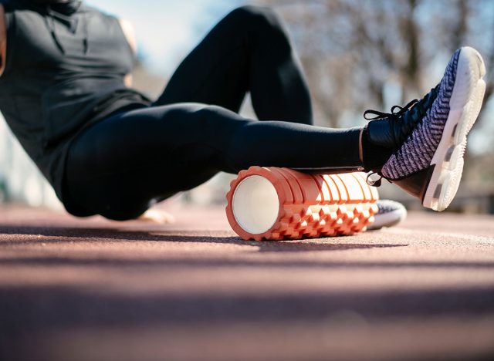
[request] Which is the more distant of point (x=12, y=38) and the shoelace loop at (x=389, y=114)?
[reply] Point (x=12, y=38) sits farther back.
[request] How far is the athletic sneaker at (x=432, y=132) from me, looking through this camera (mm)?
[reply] It's 1388 millimetres away.
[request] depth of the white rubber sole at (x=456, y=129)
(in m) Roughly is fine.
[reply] About 1.38 metres.
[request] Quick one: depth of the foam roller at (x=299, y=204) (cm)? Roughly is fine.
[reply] Maybe 152 centimetres.
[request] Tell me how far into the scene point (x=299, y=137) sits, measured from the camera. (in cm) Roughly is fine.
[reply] The depth is 149 centimetres.
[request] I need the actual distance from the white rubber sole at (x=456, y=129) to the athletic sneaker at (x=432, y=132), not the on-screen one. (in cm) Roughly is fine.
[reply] Roughly 4 centimetres.
